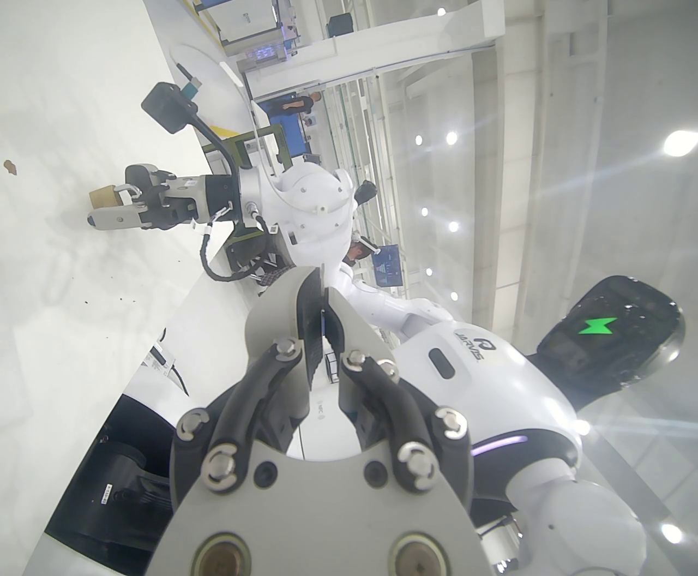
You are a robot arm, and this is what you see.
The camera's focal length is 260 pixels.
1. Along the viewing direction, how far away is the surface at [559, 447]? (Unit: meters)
0.33 meters
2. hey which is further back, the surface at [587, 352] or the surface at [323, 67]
the surface at [323, 67]
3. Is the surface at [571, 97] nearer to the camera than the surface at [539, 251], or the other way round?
the surface at [571, 97]
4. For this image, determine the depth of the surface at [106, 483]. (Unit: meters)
0.53 meters
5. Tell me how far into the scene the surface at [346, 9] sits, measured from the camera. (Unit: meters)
4.08 meters
